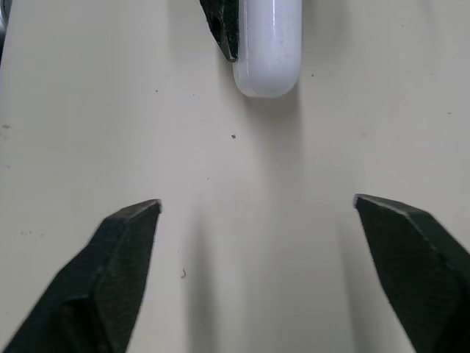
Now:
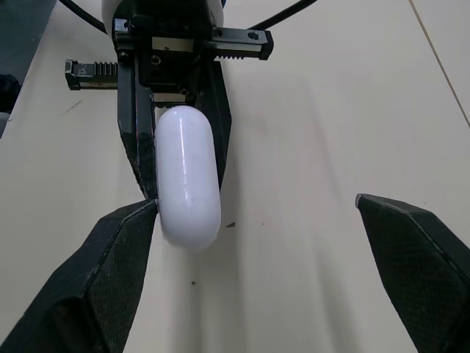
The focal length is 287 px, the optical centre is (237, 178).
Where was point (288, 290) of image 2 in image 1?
[341, 154]
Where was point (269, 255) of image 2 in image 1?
[322, 117]
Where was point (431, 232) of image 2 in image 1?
on the gripper
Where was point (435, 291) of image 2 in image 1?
on the gripper
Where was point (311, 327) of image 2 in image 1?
[363, 191]
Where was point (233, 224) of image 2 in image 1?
hidden
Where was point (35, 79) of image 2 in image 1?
out of view
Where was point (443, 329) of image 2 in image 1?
on the gripper
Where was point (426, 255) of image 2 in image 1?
on the gripper
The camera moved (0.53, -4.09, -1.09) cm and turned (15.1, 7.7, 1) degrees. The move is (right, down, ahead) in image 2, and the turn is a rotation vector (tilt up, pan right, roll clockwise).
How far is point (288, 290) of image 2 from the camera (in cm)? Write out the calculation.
Same point in image 1: (341, 154)
Lens distortion: small
Corrected for the turn = (341, 154) rotated by (-15.1, -7.7, -1) degrees = (300, 228)
Parallax in y = 228 − 290 = -62 px
Pixels from centre = 228 − 178 = 50 px
Depth = (focal length × move down − pixels from centre × move ahead) / parallax = (287 × (-4.09) − 50 × (-1.09)) / (-62) = (-1173.83 − (-54.5)) / (-62) = -1119.33 / (-62) = 18.1 cm
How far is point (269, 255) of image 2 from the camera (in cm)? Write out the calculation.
Same point in image 1: (322, 117)
Lens distortion: small
Corrected for the turn = (322, 117) rotated by (-15.1, -7.7, -1) degrees = (280, 193)
Parallax in y = 193 − 255 = -62 px
Pixels from centre = 193 − 178 = 15 px
Depth = (focal length × move down − pixels from centre × move ahead) / parallax = (287 × (-4.09) − 15 × (-1.09)) / (-62) = (-1173.83 − (-16.35)) / (-62) = -1157.48 / (-62) = 18.7 cm
